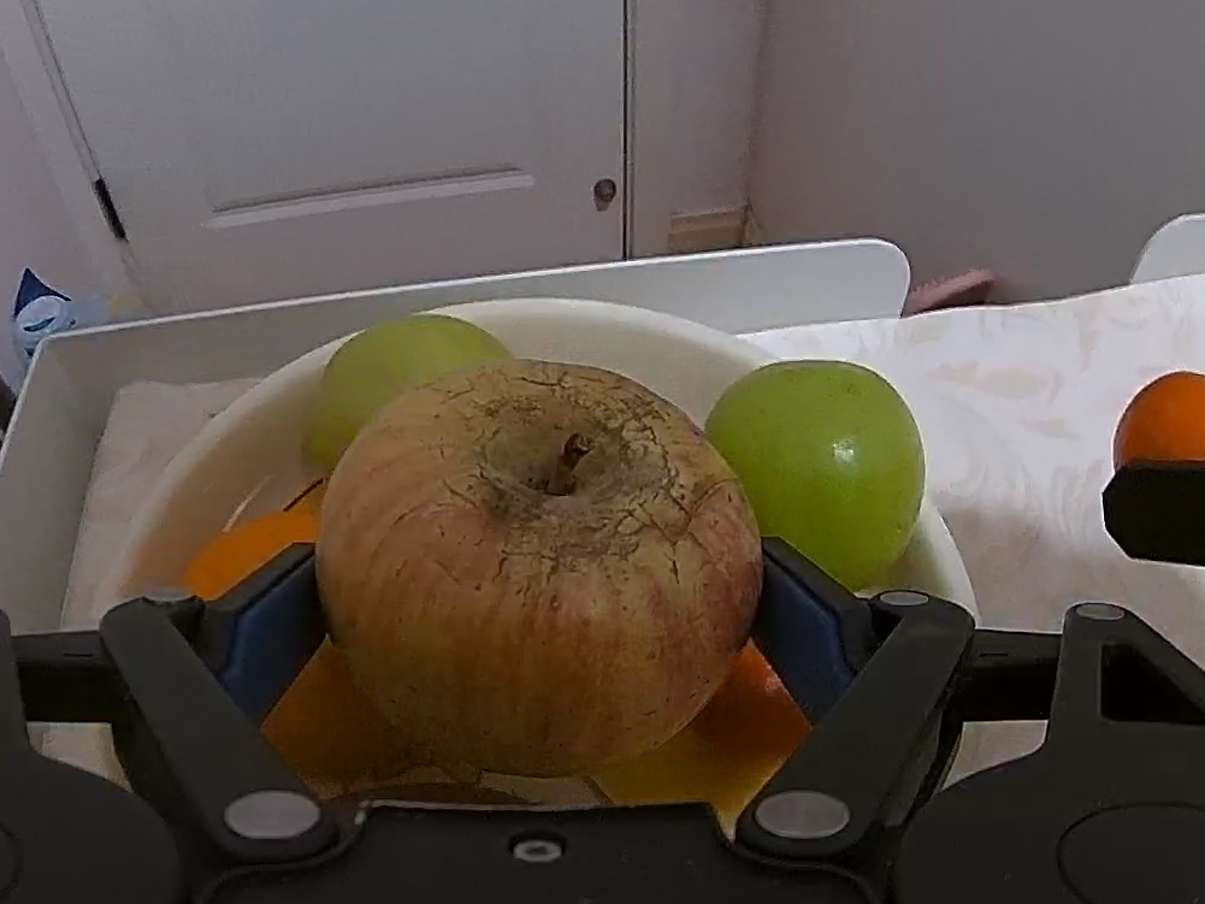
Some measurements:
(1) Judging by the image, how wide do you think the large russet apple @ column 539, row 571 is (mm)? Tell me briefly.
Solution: My estimate is 65 mm.
